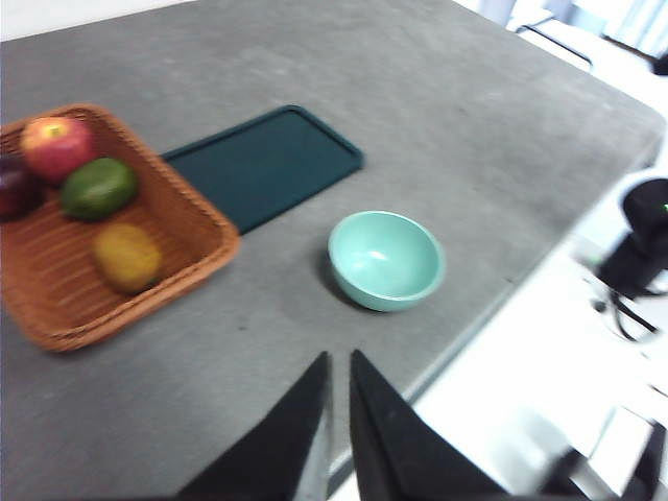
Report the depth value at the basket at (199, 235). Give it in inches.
19 in
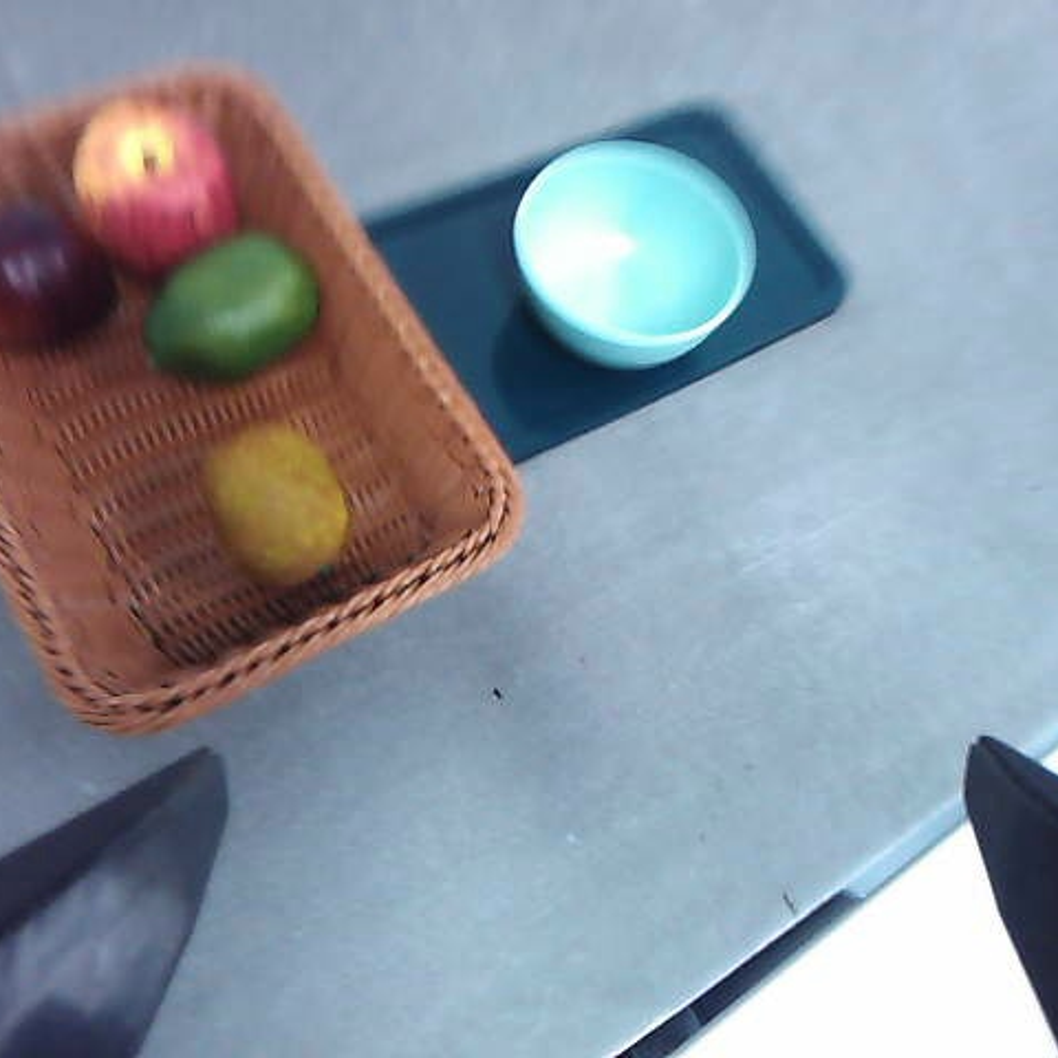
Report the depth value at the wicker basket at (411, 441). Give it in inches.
18 in
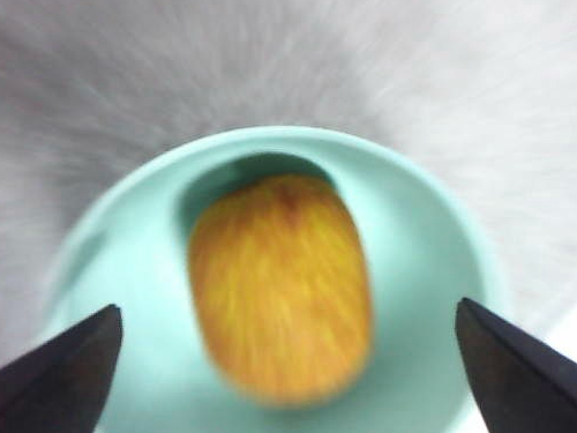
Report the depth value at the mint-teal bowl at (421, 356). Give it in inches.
8 in
